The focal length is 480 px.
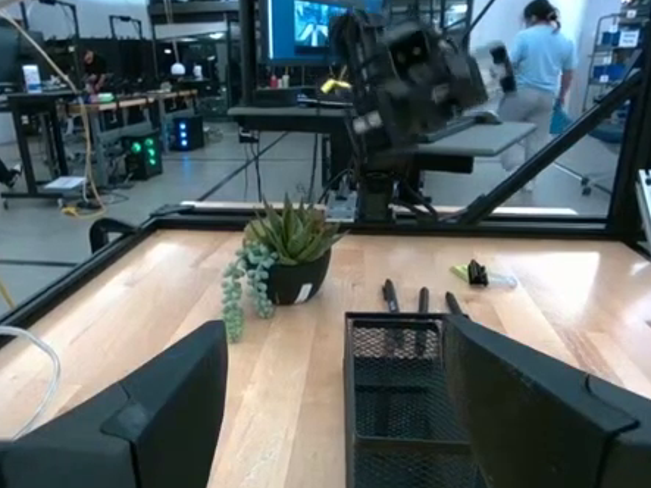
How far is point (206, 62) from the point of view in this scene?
5.062m

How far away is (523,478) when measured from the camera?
78mm

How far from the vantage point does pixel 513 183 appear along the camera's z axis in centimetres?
72.4

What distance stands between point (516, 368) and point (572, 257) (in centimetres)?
66.0

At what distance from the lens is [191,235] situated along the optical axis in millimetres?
749

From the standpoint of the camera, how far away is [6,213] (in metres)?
3.840

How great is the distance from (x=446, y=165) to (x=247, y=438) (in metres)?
0.932

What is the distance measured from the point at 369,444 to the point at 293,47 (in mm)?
1276

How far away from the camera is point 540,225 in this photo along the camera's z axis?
753mm

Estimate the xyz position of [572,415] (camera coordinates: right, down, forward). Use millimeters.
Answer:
(33, 23, 66)

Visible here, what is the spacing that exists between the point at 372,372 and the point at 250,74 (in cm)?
120.8

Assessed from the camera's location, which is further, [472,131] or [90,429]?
[472,131]

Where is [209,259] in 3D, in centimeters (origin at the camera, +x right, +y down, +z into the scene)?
(-16.3, 2.2, 65.5)

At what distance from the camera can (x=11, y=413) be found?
0.349 meters

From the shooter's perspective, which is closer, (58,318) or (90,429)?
(90,429)

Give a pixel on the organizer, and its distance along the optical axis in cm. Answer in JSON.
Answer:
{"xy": [409, 400], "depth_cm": 37.7}

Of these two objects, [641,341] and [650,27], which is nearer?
[641,341]

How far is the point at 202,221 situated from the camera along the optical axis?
2.563 feet
